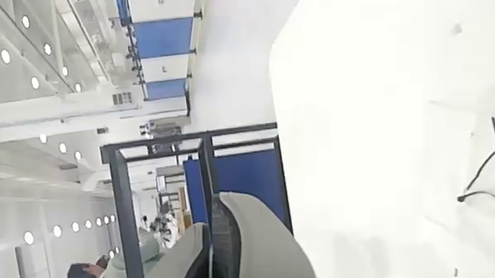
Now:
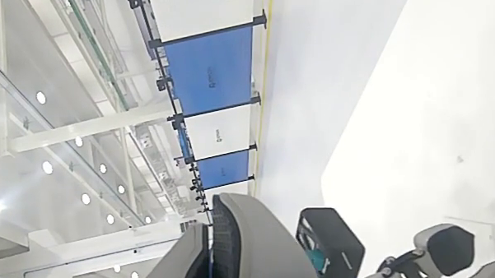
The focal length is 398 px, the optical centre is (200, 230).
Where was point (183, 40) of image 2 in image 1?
out of view
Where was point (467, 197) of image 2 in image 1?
[452, 83]
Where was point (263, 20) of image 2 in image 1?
out of view
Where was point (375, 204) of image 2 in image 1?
[332, 85]
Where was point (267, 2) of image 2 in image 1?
out of view
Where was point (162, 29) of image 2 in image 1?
out of view
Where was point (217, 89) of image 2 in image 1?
out of view
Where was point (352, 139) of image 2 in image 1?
out of view
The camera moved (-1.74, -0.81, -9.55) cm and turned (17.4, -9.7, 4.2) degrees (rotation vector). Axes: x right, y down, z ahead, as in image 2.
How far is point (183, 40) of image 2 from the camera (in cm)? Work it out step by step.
In image 1: out of view, so can't triangulate
Depth by eye ≈ 399.1 cm
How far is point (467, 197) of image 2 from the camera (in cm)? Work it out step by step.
In image 1: (452, 83)
Lens distortion: small
With the camera's turn undone = (452, 83) rotated by (-17.4, 9.7, -4.2) degrees = (526, 179)
Disparity in x = 526 - 467 = 59 px
Pixels from centre = 526 - 200 = 326 px
Depth = (focal length * move right - pixels from centre * move ahead) / disparity = (398 * (-1.74) - 326 * (-9.55)) / 59 = (-692.52 - (-3113.3)) / 59 = 2420.78 / 59 = 41.0 cm
